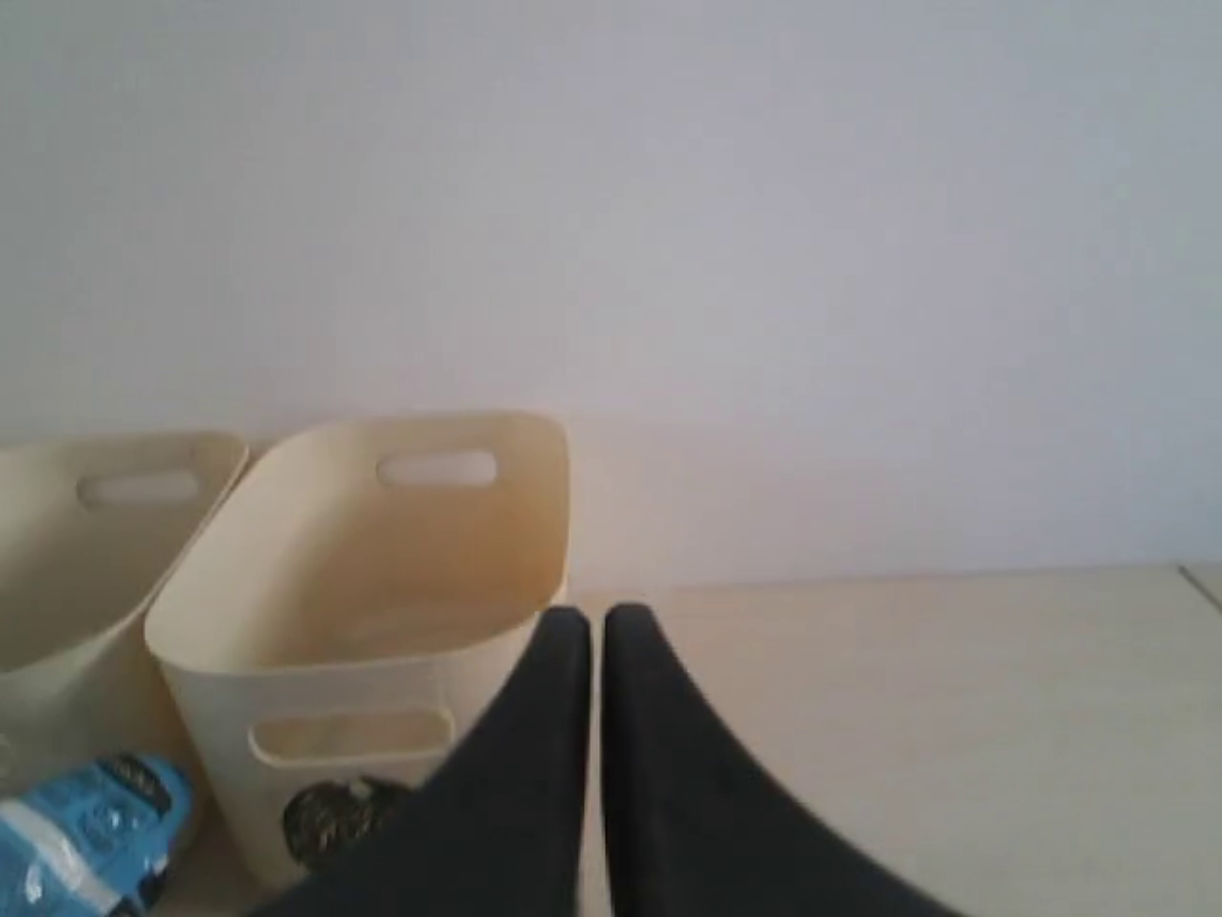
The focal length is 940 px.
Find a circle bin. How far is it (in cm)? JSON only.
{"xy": [346, 619], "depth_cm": 58.9}
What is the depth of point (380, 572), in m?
0.602
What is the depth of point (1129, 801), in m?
0.457
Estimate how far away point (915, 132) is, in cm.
50.4
